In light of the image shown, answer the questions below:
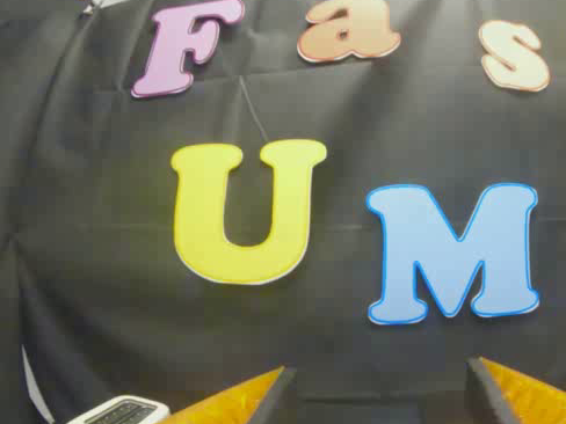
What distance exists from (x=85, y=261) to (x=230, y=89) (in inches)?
23.35

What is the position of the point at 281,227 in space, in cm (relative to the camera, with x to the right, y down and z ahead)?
(-0.4, 3.6, 74.6)

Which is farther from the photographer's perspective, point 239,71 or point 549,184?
point 239,71

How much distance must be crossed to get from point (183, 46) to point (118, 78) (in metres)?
0.208

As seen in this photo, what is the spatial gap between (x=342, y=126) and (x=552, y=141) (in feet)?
1.592

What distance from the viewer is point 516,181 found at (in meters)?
0.667

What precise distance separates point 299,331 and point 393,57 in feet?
2.372

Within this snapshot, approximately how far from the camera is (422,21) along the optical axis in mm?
765

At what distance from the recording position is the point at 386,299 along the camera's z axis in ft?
2.286

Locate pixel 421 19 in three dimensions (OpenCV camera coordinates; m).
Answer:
(0.321, -0.558, 0.767)

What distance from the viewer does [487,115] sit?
0.699 metres

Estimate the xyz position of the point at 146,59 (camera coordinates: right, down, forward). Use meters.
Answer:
(-0.407, -0.469, 0.914)

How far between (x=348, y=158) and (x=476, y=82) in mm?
364

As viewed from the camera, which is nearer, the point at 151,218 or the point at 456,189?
the point at 456,189

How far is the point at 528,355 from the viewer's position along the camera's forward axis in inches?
23.76

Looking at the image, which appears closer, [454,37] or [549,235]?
[549,235]

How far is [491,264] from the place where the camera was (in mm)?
655

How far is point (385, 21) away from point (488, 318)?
0.829 meters

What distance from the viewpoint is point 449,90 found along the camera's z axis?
725mm

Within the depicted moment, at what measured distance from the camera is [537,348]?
0.600 meters

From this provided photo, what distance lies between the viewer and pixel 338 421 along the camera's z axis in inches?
20.74
